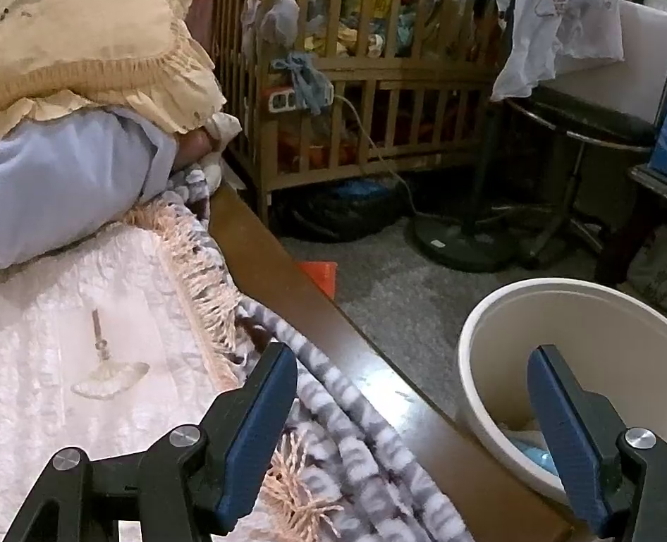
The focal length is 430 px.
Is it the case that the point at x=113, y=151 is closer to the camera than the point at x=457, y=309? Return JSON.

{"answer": true}

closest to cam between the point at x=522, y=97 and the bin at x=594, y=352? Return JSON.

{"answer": "bin at x=594, y=352"}

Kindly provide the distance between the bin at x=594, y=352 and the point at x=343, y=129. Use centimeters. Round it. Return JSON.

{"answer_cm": 89}

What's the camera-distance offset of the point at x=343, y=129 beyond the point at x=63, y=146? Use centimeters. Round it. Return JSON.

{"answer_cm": 76}

